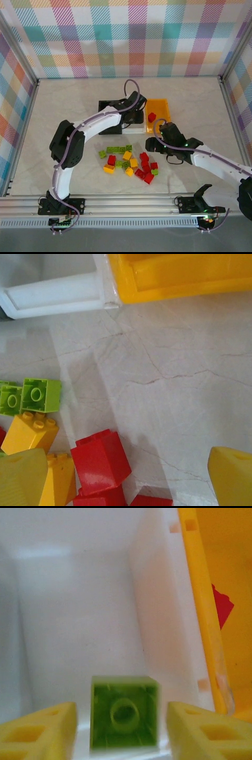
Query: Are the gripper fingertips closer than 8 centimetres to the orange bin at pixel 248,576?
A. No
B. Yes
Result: A. No
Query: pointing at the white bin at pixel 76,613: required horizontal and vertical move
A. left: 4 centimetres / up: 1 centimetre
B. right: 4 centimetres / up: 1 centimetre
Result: A. left: 4 centimetres / up: 1 centimetre
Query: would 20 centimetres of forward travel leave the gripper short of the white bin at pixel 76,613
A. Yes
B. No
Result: B. No
